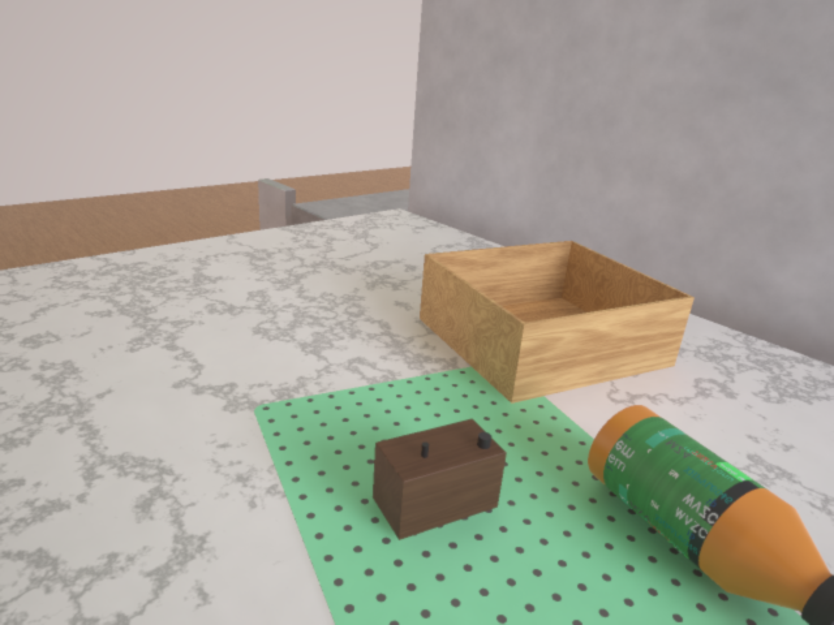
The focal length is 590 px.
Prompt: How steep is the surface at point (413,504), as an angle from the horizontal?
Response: Approx. 90 degrees.

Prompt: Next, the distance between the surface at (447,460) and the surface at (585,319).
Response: Approx. 21.2 centimeters.

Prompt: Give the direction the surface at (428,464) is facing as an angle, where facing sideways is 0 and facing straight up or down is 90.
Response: Approx. 89 degrees.

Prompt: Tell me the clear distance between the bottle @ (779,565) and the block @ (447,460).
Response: Approx. 6.6 centimeters.

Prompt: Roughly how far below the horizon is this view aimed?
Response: Approx. 24 degrees.

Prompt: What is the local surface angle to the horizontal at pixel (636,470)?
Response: Approx. 67 degrees.

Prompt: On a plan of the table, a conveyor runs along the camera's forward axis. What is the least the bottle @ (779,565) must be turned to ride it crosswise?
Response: Approx. 62 degrees.

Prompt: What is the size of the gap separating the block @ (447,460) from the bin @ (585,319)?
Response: Approx. 10.3 centimeters.

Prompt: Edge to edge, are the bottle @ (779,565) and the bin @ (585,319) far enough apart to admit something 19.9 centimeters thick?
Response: No.

